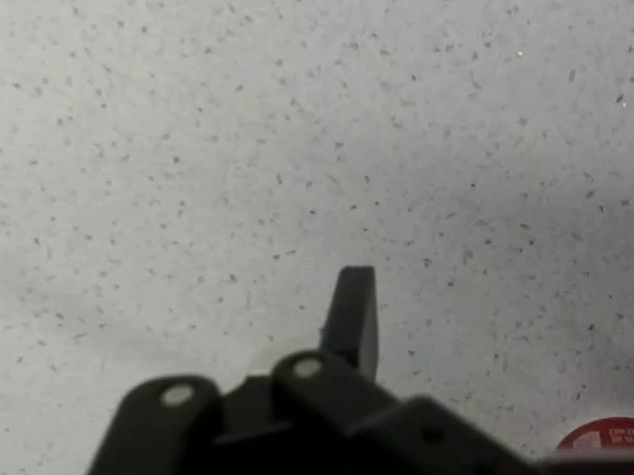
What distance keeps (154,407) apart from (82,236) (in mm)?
204

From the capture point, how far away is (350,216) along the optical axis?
10.65 inches

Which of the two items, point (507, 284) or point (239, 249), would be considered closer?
point (507, 284)

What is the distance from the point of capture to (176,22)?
0.869 ft

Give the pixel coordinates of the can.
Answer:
(620, 435)

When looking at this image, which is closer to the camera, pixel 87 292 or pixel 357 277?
pixel 357 277

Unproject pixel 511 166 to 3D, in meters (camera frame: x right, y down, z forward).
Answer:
(0.068, -0.025, 0.249)

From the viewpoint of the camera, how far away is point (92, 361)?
32.1cm

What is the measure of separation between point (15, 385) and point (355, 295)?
23.2 centimetres

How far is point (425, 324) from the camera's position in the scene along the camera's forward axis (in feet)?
0.907

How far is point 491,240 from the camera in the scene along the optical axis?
0.850ft

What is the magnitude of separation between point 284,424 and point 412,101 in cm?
16.1

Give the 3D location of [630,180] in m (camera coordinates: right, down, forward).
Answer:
(0.107, -0.020, 0.239)

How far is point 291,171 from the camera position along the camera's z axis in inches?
10.67

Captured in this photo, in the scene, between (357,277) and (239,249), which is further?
(239,249)

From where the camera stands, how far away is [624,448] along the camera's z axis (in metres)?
0.252

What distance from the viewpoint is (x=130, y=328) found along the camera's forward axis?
311 millimetres

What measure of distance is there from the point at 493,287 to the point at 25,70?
189 mm
